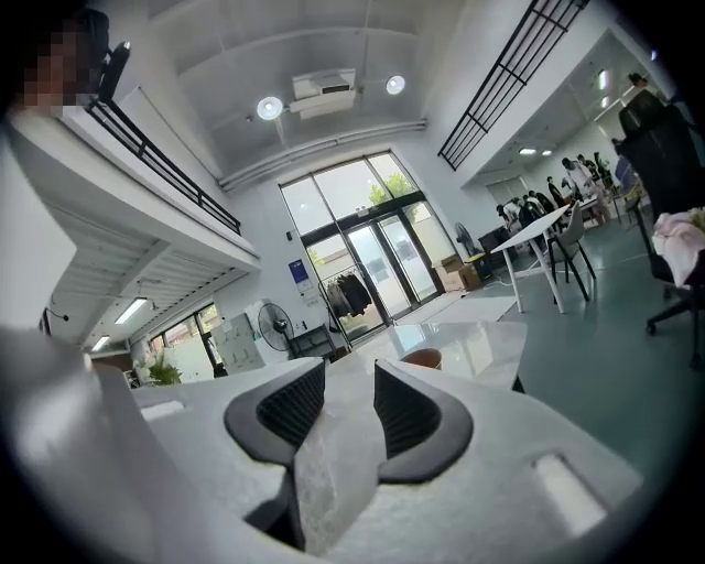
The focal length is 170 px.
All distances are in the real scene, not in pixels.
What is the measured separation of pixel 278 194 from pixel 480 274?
201.42 inches

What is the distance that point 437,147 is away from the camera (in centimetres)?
405.1

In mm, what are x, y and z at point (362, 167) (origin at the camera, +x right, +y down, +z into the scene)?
(442, -3202, 4360)

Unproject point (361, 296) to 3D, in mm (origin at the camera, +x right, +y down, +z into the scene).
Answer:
(267, 377, 3162)

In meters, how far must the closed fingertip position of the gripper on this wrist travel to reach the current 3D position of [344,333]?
3.462

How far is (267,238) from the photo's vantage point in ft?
11.667

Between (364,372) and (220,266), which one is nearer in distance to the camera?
(364,372)

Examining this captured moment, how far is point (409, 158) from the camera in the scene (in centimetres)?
411.0

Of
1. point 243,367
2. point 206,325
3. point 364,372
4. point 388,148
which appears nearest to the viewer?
point 364,372

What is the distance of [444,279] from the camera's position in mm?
3652

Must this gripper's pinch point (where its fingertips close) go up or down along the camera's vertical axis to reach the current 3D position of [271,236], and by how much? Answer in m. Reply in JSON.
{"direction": "up", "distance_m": 0.993}

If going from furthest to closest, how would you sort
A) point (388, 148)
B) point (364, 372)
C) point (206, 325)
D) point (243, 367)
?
point (388, 148), point (206, 325), point (243, 367), point (364, 372)

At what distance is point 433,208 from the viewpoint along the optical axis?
4.115 metres

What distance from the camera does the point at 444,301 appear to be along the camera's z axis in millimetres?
3247

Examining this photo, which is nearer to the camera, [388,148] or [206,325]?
[206,325]

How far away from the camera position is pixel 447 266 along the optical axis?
11.417ft

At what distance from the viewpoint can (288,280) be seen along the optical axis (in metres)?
3.425

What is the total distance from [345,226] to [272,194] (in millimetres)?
2043

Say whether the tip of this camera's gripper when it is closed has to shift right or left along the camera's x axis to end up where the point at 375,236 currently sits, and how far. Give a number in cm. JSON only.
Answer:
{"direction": "right", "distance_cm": 67.7}

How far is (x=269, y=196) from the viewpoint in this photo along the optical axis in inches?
147.42

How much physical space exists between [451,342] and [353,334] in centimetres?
333.7

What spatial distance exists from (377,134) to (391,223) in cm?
277.1

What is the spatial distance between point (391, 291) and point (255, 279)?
3108mm

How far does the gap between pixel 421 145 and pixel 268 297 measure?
618.3 cm

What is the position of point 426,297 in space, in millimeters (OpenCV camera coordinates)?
(1929, 508, 3827)

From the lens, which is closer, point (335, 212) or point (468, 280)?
point (468, 280)

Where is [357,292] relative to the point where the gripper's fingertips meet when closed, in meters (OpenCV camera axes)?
(0.189, 0.240, 3.065)
